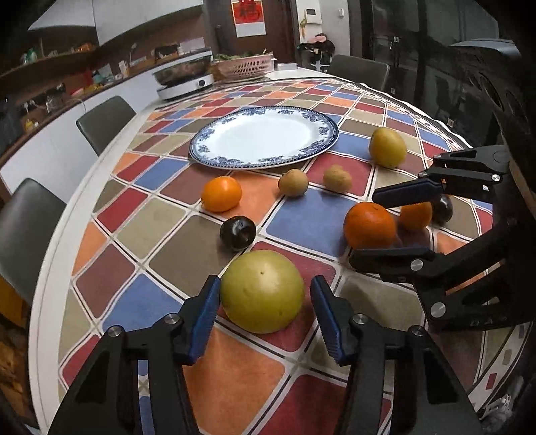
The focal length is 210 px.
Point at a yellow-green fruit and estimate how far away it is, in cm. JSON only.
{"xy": [261, 289], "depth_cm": 9.7}
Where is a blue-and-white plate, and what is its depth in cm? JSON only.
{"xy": [270, 136], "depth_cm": 28.0}
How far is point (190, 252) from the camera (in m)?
0.166
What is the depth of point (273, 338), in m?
0.116
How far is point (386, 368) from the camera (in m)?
0.090
